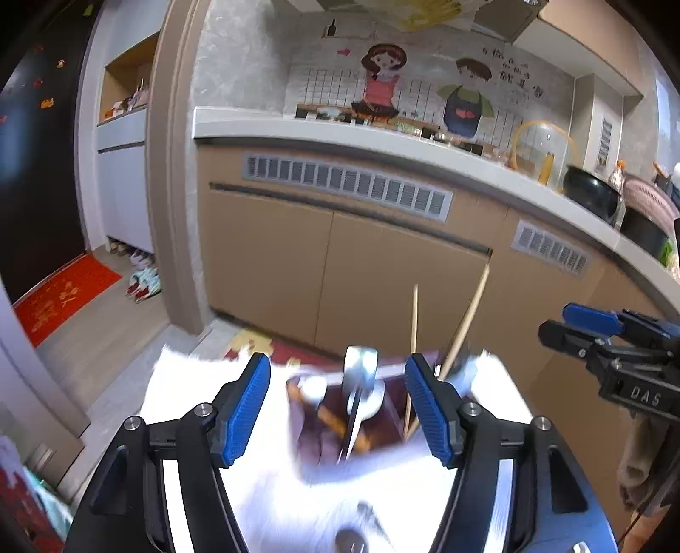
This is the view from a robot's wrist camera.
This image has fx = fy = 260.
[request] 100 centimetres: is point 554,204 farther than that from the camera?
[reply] No
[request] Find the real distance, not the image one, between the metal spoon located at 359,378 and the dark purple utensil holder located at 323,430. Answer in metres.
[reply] 0.065 metres
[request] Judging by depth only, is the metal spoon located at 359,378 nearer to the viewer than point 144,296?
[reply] Yes
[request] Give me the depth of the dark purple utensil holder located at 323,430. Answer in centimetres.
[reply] 23.0 centimetres
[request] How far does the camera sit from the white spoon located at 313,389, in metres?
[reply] 0.212 metres
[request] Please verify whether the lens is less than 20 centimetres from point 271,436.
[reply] No
